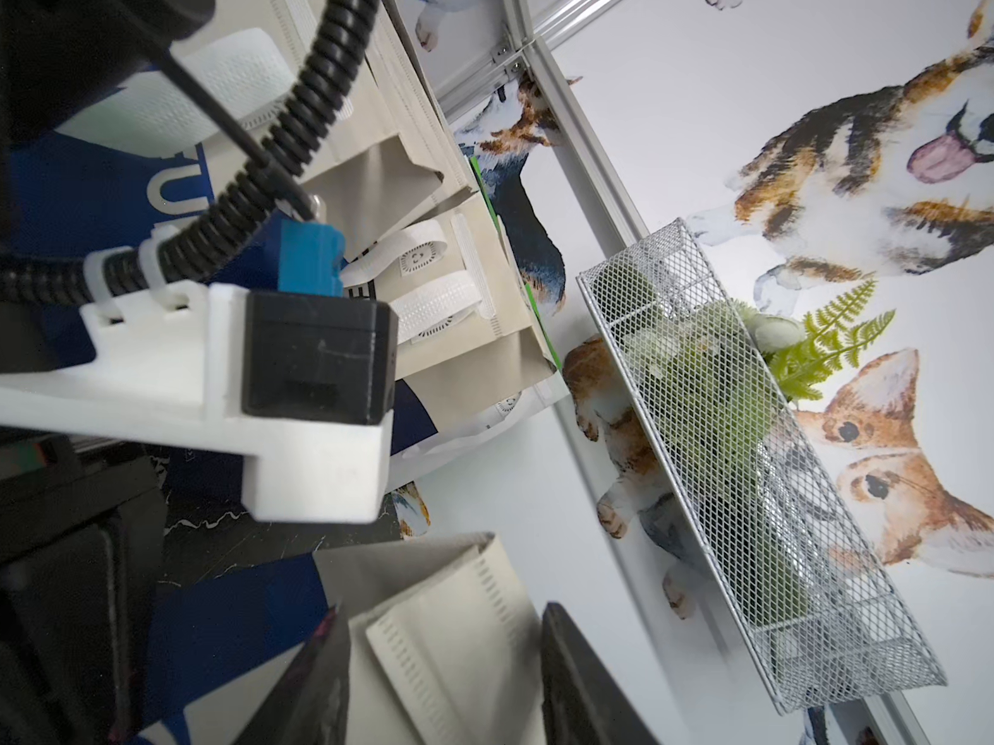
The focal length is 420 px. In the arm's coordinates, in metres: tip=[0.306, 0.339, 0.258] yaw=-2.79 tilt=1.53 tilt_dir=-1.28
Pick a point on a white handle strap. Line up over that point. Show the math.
White handle strap: pixel (425, 231)
Where the gripper would land: (451, 624)
Gap right in the picture ~ -0.035 m
Gap up in the picture ~ 0.231 m
Picture right, in the arm's axes = (cos(yaw), sin(yaw)) = (cos(-2.79), sin(-2.79)) = (-0.939, -0.344)
Picture up, in the arm's axes = (-sin(yaw), cos(yaw)) = (0.344, -0.939)
Move = gap right * picture right + gap up * picture up = -0.035 * (-0.939, -0.344) + 0.231 * (0.344, -0.939) = (0.112, -0.205) m
Goal = tip + move = (0.306, 0.339) + (0.112, -0.205) = (0.418, 0.134) m
Distance to move = sqrt(0.112**2 + (-0.205)**2) = 0.234 m
Already lined up (within 0.02 m)? 0.234 >= 0.02, so no
